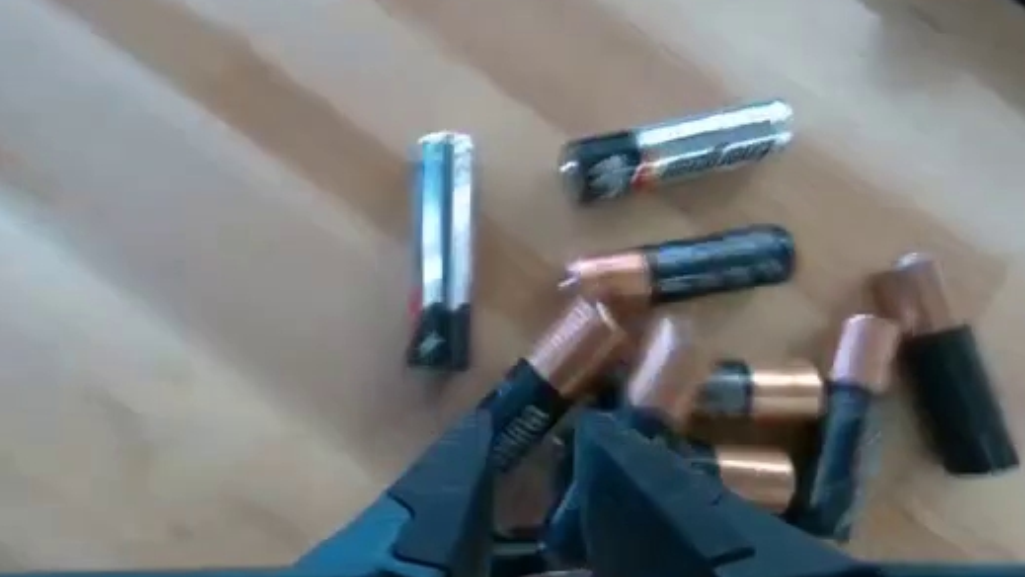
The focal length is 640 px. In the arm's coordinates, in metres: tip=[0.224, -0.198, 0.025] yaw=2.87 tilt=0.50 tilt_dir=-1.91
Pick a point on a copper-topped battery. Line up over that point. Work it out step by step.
Copper-topped battery: at (553, 366)
Going straight down, the gripper lands at: (529, 434)
Gap right in the image ≈ 0.005 m
Gap up in the image ≈ 0.014 m
Image right, in the arm's axes = (cos(yaw), sin(yaw)) = (cos(2.87), sin(2.87)) = (-0.963, 0.268)
Image up, in the arm's axes = (-sin(yaw), cos(yaw)) = (-0.268, -0.963)
Move = gap right × image right + gap up × image up = 0.005 × (-0.963, 0.268) + 0.014 × (-0.268, -0.963) = (-0.009, -0.012) m
Target = tip + move = (0.224, -0.198) + (-0.009, -0.012) = (0.215, -0.210) m
Distance to move = √((-0.009)² + (-0.012)²) = 0.015 m
Lined up before the move (within 0.02 m)? 0.015 < 0.02, so yes
